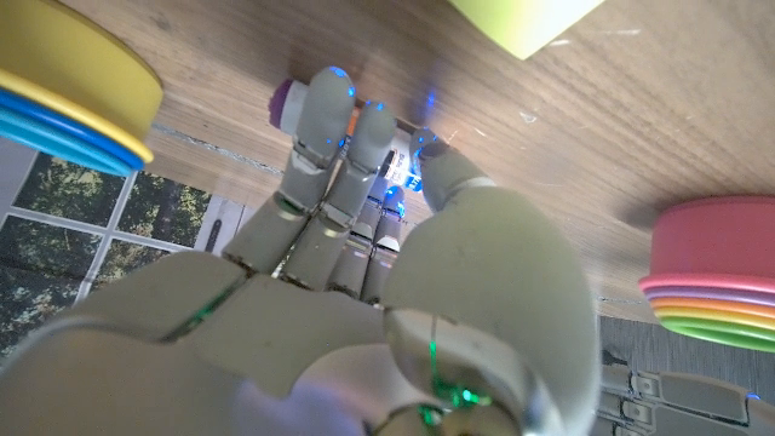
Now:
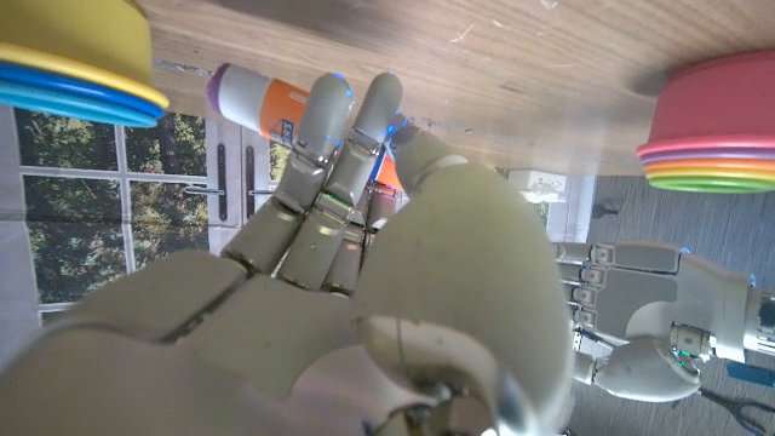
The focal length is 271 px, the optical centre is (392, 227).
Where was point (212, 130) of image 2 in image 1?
[215, 205]
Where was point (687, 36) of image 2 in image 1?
[671, 170]
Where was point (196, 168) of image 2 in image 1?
[185, 239]
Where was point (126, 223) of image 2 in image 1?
[87, 281]
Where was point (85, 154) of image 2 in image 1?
[81, 206]
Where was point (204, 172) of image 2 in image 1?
[191, 243]
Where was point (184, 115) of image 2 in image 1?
[193, 188]
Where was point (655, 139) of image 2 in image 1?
[658, 272]
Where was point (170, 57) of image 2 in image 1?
[182, 128]
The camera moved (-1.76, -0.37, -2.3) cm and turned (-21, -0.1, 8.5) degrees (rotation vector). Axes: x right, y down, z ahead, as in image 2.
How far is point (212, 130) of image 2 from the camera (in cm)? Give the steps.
Same point in image 1: (215, 205)
Lens distortion: small
With the camera's turn undone = (215, 205) rotated by (21, 0.1, -8.5) degrees = (192, 128)
Parallax in x = 192 − 212 = -20 px
Pixels from centre = 192 − 392 = -200 px
Depth = (focal length × move right − pixels from centre × move ahead) ÷ parallax = (271 × (-1.76) − (-200) × (-2.3)) ÷ (-20) = (-476.96 − 460) ÷ (-20) = -936.96 ÷ (-20) = 46.8 cm
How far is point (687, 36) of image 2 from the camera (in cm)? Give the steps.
Same point in image 1: (671, 170)
Lens distortion: small, but non-square pixels can throw off triangulation
Depth by eye ≈ 13.0 cm
